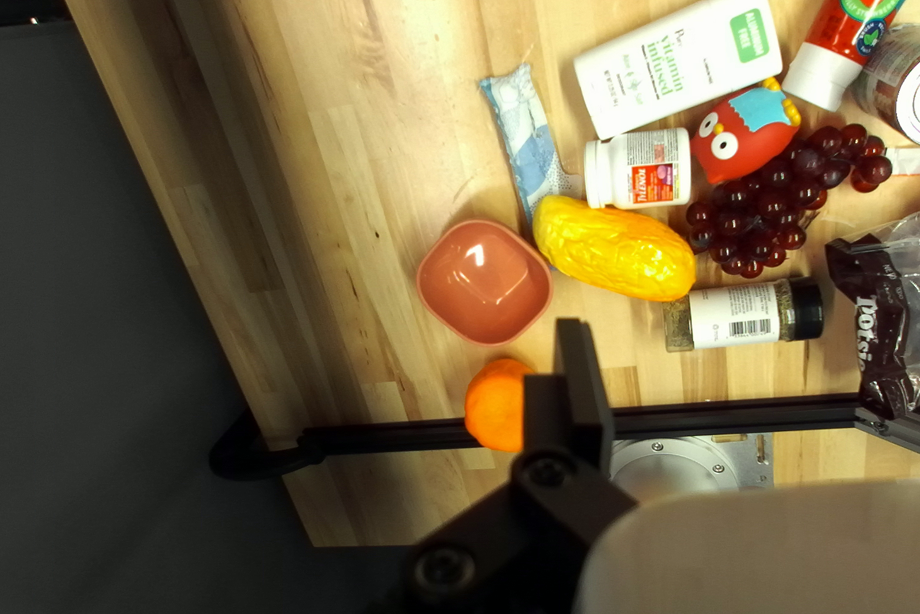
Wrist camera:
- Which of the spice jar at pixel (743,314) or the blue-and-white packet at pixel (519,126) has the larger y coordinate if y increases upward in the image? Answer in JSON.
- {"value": "the blue-and-white packet"}
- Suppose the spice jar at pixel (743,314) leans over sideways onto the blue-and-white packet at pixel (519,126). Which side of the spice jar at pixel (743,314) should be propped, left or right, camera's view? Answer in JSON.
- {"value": "left"}
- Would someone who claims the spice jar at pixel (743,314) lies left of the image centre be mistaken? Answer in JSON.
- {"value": "yes"}
